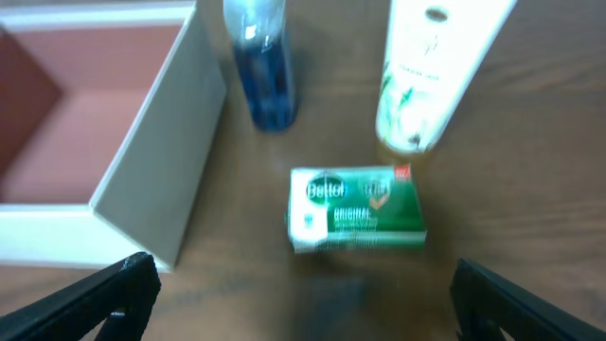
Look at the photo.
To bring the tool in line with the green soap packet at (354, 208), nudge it right.
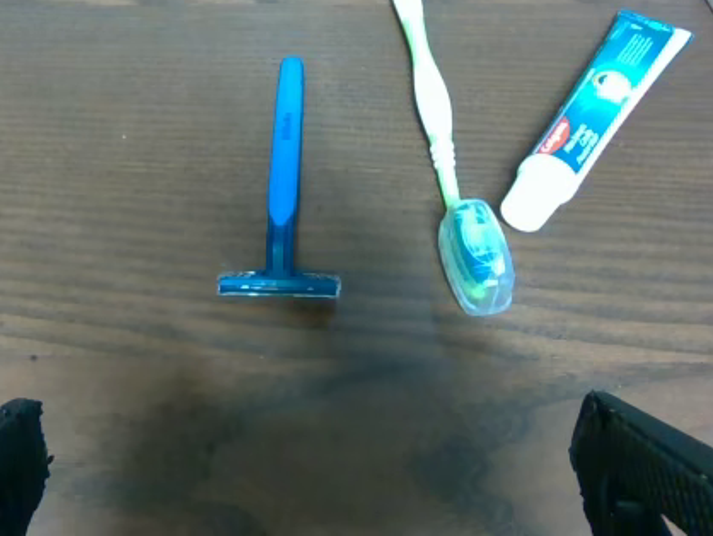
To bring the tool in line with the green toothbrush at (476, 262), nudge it right.
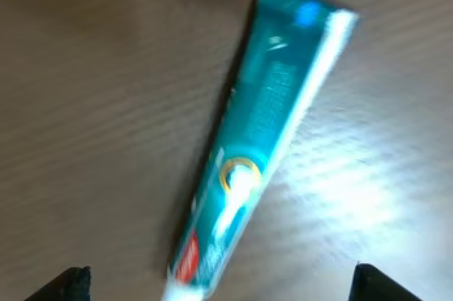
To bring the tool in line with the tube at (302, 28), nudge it right.
